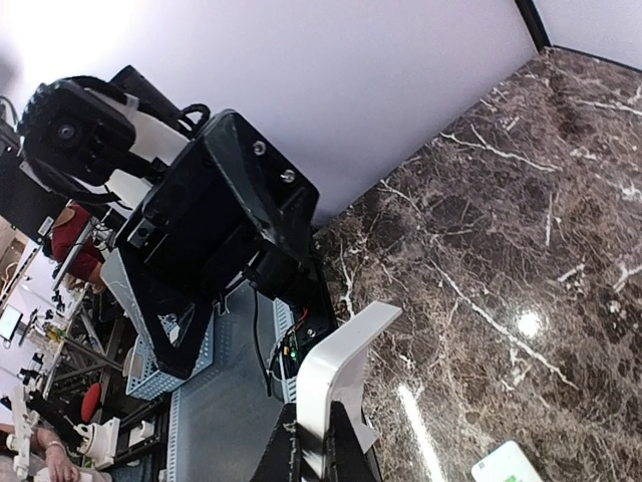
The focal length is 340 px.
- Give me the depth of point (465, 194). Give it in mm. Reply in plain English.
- From where the picture was taken, point (465, 194) is about 517 mm away.
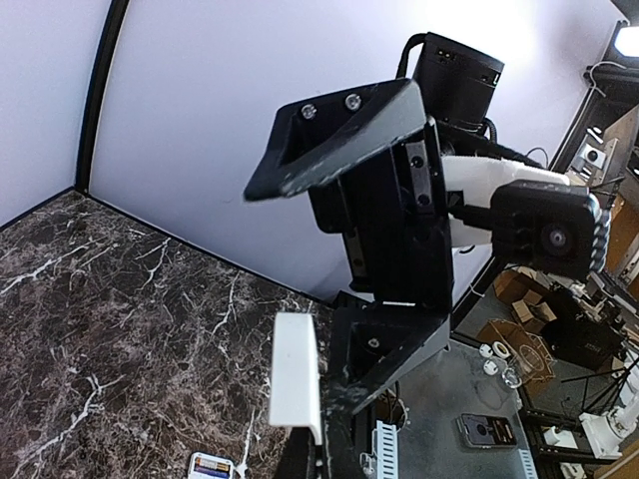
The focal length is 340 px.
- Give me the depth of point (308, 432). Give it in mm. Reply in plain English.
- From where the picture was taken, point (308, 432) is about 77 mm away.
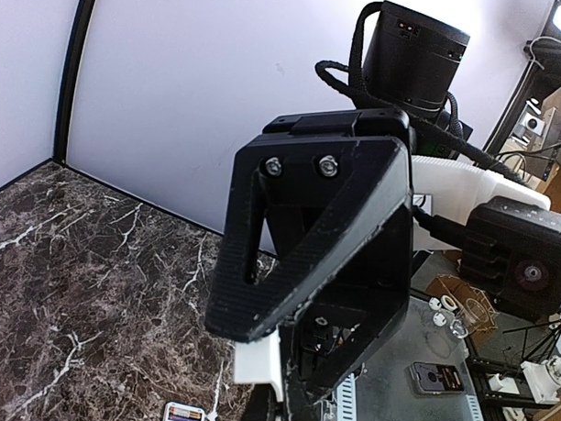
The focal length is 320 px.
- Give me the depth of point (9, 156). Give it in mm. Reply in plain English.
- From where the picture was taken, point (9, 156) is about 530 mm away.
